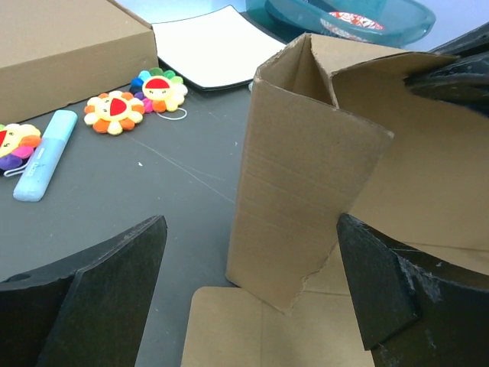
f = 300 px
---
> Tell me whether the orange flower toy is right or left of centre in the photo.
Left
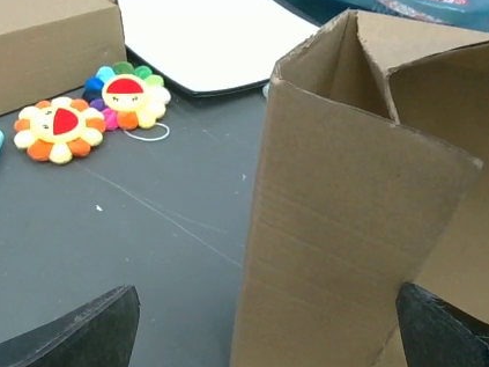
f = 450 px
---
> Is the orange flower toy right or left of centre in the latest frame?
Left
